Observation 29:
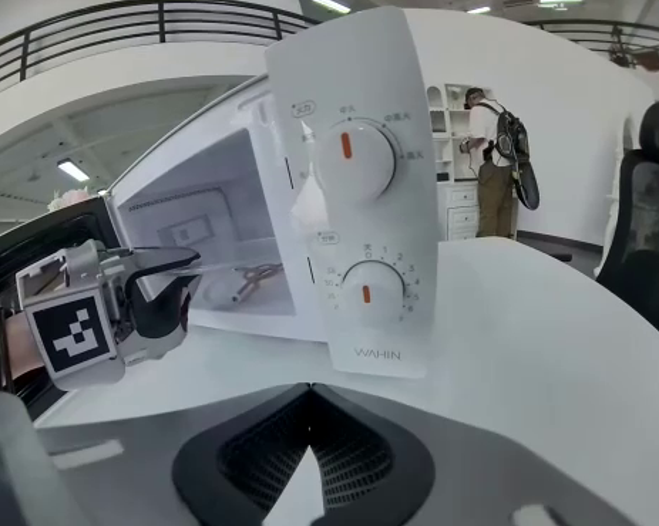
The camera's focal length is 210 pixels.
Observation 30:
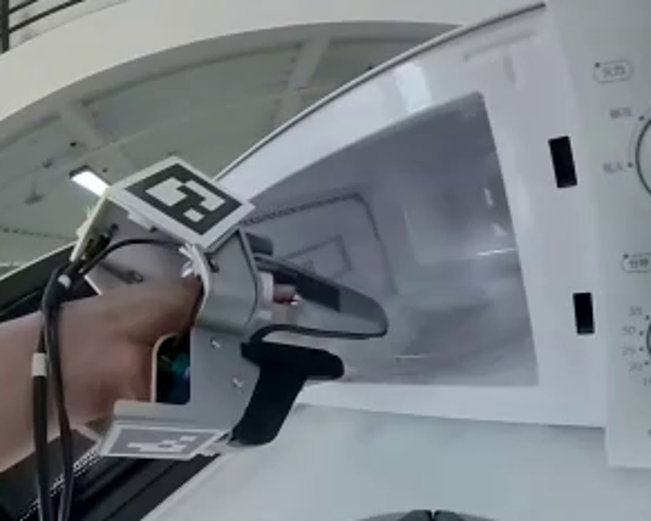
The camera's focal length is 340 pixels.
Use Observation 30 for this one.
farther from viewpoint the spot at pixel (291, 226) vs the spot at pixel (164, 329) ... the spot at pixel (291, 226)
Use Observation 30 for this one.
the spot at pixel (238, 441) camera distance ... 19.3 cm
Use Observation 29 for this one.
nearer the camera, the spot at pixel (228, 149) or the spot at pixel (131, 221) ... the spot at pixel (228, 149)
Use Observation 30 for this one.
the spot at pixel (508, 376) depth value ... 18.8 cm
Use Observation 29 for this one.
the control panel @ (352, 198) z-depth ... 9.7 cm
